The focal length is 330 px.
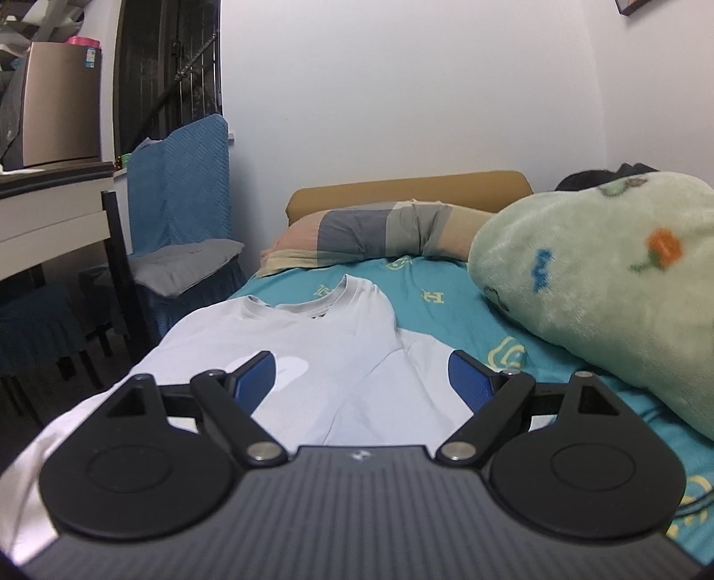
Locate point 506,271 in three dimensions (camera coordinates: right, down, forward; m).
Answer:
(0.191, -0.002, 0.409)

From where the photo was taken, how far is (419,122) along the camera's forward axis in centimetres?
106.6

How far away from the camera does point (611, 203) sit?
0.28 m

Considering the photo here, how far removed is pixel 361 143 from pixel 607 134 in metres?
0.95

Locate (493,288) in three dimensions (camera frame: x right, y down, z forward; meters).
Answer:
(0.189, 0.021, 0.449)

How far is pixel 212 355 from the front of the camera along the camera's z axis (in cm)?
39.6

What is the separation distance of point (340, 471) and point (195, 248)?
1.13 m

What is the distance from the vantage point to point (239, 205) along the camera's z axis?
1.30 metres

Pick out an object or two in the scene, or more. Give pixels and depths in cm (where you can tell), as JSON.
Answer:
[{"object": "white long-sleeved shirt", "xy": [312, 352], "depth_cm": 37.2}, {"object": "blue cover", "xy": [183, 188], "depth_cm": 112.5}, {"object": "green plush blanket", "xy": [615, 277], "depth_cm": 24.7}, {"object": "teal bedsheet", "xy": [451, 304], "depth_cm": 51.7}, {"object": "patchwork pillow", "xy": [383, 236], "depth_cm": 76.6}, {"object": "desk", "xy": [48, 209]}]

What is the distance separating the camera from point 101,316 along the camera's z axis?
1.09 m

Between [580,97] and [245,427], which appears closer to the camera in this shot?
[245,427]

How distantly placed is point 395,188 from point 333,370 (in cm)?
83.4

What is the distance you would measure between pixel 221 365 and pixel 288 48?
1219mm

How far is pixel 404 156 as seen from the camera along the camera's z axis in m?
1.11

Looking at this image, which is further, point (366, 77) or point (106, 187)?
point (366, 77)

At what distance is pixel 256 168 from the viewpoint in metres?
1.24

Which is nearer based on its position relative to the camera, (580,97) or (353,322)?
(353,322)

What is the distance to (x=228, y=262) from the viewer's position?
1.00 m
